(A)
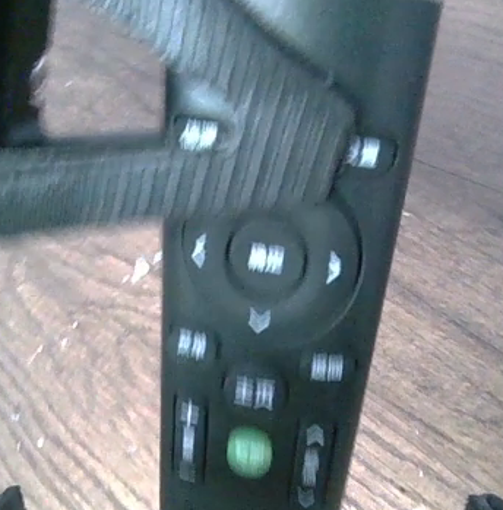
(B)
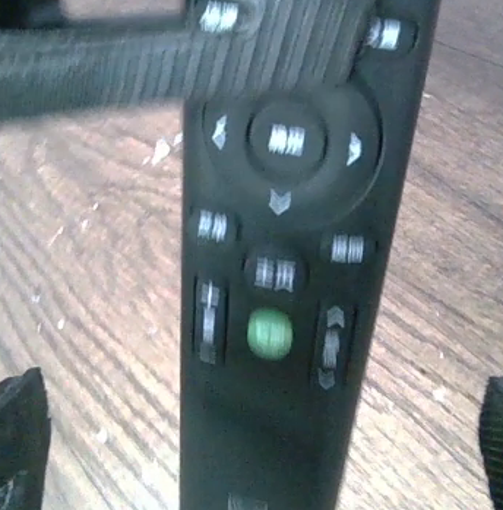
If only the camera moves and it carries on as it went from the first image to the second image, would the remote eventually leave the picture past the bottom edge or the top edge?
The top edge.
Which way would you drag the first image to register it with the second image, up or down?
Up.
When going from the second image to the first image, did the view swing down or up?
Up.
